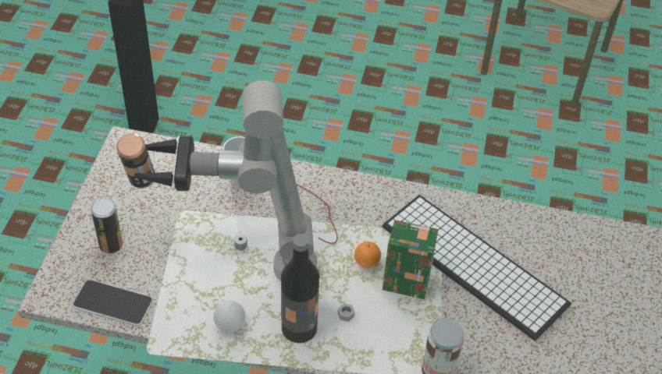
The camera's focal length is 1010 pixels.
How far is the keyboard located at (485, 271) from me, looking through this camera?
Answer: Somewhere near 2.21 metres.
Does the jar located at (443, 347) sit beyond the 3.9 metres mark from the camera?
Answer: no
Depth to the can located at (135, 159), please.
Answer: Approximately 1.86 metres.
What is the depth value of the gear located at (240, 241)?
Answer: It's 2.24 metres away.
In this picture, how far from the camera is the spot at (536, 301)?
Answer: The camera is 2.17 metres from the spot at (536, 301).
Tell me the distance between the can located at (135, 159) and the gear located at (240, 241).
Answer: Around 0.44 metres.
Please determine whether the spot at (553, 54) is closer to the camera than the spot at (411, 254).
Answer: no
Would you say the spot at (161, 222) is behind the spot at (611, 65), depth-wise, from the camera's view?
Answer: no
